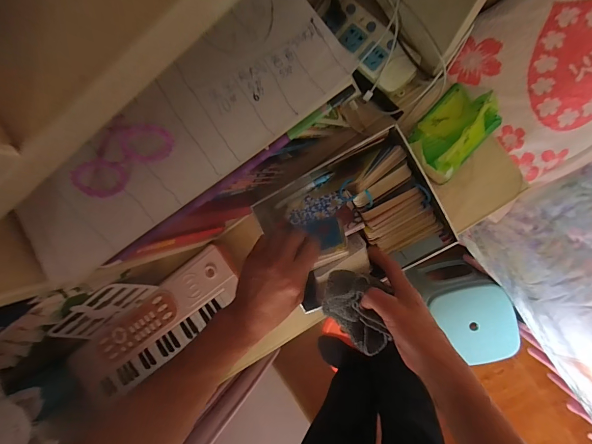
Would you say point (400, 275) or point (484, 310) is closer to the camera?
point (400, 275)

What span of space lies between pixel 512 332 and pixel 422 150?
3.004 ft

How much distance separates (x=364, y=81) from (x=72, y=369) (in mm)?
764

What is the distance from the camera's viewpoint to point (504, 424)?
28.2 cm

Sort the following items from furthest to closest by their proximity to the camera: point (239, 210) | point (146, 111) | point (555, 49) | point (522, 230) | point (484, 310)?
point (484, 310), point (522, 230), point (555, 49), point (239, 210), point (146, 111)

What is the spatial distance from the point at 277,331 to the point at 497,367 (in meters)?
1.242

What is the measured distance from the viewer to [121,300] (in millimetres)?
550

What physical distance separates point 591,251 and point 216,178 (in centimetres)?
90.2

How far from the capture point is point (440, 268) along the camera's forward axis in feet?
4.188

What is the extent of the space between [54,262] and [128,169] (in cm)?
9.8

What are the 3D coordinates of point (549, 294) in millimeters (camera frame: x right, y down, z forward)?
(612, 175, 772)

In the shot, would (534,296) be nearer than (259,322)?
No

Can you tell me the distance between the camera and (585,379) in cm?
83.6

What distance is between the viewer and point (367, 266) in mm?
475

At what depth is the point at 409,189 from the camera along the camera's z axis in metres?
0.454

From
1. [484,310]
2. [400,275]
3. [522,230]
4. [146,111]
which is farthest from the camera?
[484,310]

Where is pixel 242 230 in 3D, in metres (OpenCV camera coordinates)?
(-0.099, 0.017, 0.595)

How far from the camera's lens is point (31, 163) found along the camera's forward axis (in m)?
0.130

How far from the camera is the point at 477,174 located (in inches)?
20.03

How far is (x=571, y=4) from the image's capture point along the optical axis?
2.014ft

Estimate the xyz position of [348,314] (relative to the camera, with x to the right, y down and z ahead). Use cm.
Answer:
(6.3, 11.3, 38.9)

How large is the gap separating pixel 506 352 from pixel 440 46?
106.2 cm

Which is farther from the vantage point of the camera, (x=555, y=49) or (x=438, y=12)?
(x=555, y=49)
